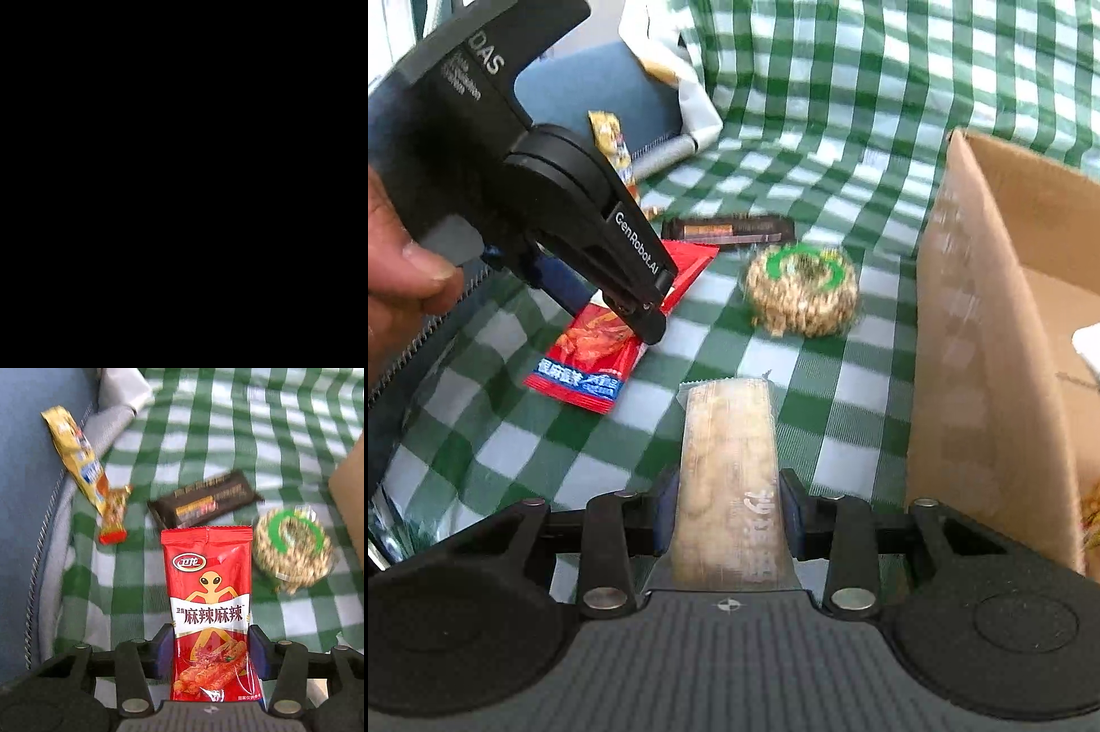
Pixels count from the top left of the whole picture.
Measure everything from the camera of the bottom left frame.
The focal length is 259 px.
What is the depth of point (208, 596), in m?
0.155
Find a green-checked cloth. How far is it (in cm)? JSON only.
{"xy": [220, 423], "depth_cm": 32.4}
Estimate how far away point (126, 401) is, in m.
0.263
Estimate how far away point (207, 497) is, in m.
0.252
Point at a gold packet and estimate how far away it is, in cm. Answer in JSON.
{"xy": [80, 465], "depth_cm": 20.6}
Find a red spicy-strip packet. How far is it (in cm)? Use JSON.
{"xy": [211, 600], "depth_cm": 15.5}
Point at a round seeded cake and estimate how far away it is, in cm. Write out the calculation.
Pixel: (293, 551)
Endpoints: (268, 511), (314, 584)
Size in the image = sqrt((314 - 268)**2 + (584 - 511)**2) = 86 px
True size ~ 8.2 cm
Distance = focal length * true size / size in the image = 259 * 8.2 / 86 = 24.7 cm
